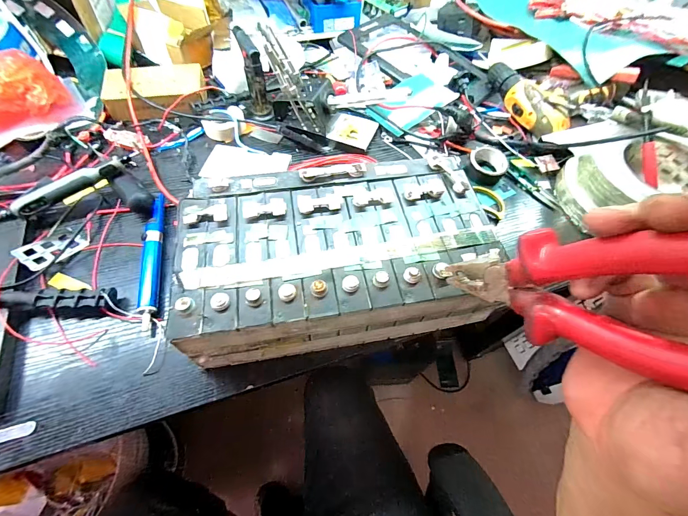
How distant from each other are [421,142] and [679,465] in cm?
49.6

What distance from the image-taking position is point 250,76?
1.621 ft

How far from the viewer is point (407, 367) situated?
3.515 feet

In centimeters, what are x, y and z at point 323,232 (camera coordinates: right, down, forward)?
(-2.0, -2.5, 31.5)

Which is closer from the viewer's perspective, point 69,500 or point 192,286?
point 192,286

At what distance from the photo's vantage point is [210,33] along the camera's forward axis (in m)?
0.588

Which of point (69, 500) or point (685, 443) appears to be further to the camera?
point (69, 500)

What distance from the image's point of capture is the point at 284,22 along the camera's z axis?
62.8 cm

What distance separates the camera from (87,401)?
1.040 ft

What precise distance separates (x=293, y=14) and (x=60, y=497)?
1010mm

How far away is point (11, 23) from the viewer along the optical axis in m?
0.509

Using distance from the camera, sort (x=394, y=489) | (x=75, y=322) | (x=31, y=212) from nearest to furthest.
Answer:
(x=75, y=322), (x=31, y=212), (x=394, y=489)

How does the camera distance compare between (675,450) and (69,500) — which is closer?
(675,450)

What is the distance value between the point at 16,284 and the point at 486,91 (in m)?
0.752

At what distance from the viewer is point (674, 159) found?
1.488 ft

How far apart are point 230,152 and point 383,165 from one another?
0.833 ft

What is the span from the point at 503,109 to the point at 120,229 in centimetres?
66.0

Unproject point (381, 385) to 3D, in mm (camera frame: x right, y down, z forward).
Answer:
(125, 423, 1051)

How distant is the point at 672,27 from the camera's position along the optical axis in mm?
610

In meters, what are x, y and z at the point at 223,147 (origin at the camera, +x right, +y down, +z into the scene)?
(-0.184, -0.168, 0.485)

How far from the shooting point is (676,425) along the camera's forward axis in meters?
0.129

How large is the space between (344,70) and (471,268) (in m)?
0.537

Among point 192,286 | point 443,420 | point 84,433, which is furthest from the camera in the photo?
point 443,420
